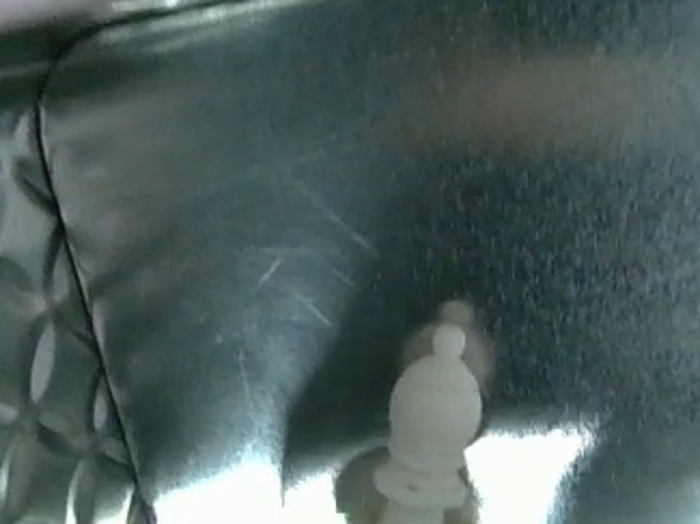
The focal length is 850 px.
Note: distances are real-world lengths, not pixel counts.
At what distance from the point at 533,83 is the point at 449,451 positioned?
0.042 m

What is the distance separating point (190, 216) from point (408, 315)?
27 mm

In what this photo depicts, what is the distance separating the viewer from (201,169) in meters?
0.096

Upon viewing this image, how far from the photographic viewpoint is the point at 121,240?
0.100 meters

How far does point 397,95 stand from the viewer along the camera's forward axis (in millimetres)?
89

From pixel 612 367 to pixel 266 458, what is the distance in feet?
0.143

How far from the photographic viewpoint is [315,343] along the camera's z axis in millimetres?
99

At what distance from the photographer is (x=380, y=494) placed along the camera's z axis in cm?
10.3

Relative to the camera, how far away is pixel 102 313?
0.103m

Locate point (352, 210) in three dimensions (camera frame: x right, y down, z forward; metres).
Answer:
(0.000, -0.006, 0.093)

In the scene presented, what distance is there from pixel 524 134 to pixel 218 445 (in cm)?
5.3

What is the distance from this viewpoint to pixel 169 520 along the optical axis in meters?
0.111

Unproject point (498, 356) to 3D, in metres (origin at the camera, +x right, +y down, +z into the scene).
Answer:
(0.017, 0.011, 0.095)

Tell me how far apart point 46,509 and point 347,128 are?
0.171 feet

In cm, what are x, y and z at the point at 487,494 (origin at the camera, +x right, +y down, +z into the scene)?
(1.7, 2.8, 10.0)

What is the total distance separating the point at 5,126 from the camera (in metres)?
0.091

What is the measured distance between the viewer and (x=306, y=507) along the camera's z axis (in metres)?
0.106
